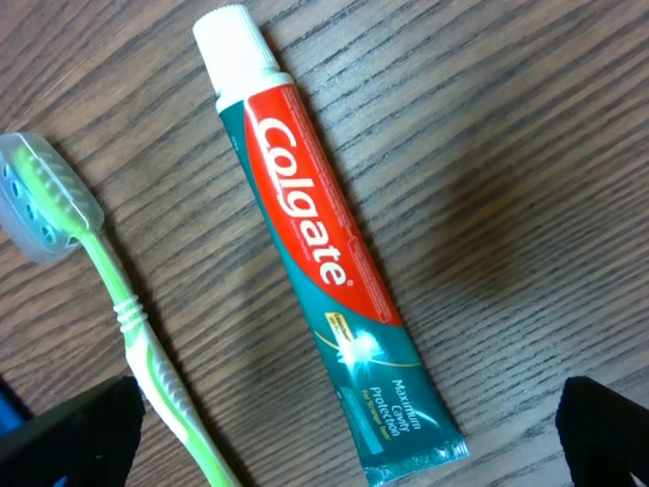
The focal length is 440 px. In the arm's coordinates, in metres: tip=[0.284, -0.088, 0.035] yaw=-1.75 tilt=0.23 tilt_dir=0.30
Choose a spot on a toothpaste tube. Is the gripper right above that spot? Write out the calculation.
Toothpaste tube: pixel (409, 440)
Going straight down, the gripper lands at: (355, 342)
Error right in the picture ≈ 0.016 m
Error up in the picture ≈ -0.035 m
Picture right, in the arm's axes = (cos(yaw), sin(yaw)) = (cos(-1.75), sin(-1.75)) = (-0.178, -0.984)
Picture up, in the arm's axes = (-sin(yaw), cos(yaw)) = (0.984, -0.178)
Move = error right · picture right + error up · picture up = 0.016 · (-0.178, -0.984) + (-0.035) · (0.984, -0.178) = (-0.037, -0.010) m
Goal = tip + move = (0.284, -0.088) + (-0.037, -0.010) = (0.247, -0.098) m
Length of the move = √((-0.037)² + (-0.010)²) = 0.038 m
Lined up (within 0.02 m)? 0.038 ≥ 0.02, so no
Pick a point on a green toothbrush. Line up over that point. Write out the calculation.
Green toothbrush: pixel (47, 210)
Going straight down, the gripper lands at: (355, 342)
Error right in the picture ≈ -0.092 m
Error up in the picture ≈ 0.035 m
Picture right, in the arm's axes = (cos(yaw), sin(yaw)) = (cos(-1.75), sin(-1.75)) = (-0.178, -0.984)
Picture up, in the arm's axes = (-sin(yaw), cos(yaw)) = (0.984, -0.178)
Move = error right · picture right + error up · picture up = -0.092 · (-0.178, -0.984) + 0.035 · (0.984, -0.178) = (0.051, 0.084) m
Goal = tip + move = (0.284, -0.088) + (0.051, 0.084) = (0.335, -0.004) m
Length of the move = √(0.051² + 0.084²) = 0.098 m
Lined up before the move (within 0.02 m)? 0.098 ≥ 0.02, so no
